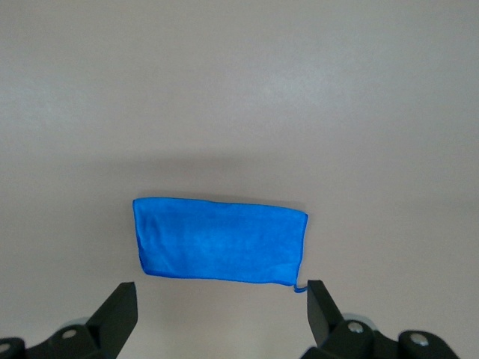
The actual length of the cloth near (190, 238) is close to 29.4 centimeters.
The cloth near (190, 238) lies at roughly 51.6 centimeters from the camera.
